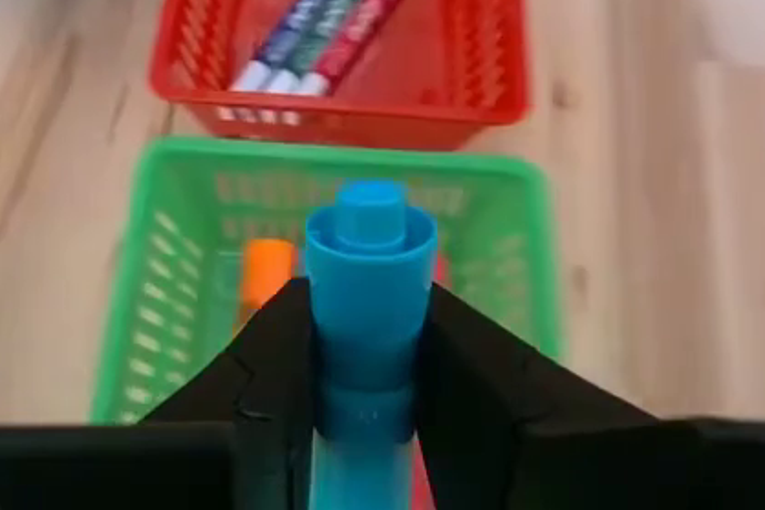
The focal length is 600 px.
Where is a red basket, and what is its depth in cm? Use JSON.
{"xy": [434, 86], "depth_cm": 23.7}
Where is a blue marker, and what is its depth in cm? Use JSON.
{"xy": [368, 234], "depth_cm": 8.0}
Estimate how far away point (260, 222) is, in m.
0.195
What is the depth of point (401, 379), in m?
0.085
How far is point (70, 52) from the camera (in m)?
0.247
